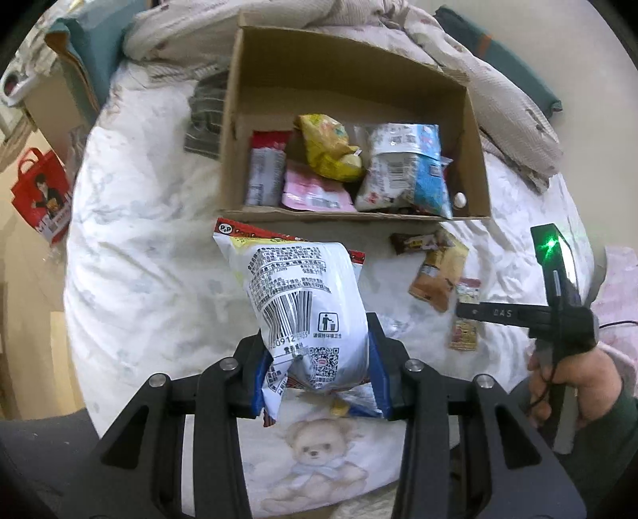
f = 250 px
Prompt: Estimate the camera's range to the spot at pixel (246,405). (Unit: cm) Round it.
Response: It's 6 cm away.

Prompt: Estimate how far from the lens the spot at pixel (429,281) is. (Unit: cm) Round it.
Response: I'd say 27 cm.

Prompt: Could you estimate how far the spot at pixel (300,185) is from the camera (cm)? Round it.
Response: About 22 cm.

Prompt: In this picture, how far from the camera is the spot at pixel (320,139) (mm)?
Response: It's 205 mm away.

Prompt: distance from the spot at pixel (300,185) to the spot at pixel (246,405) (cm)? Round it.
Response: Approximately 19 cm.

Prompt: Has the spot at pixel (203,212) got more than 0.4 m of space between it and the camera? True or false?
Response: false

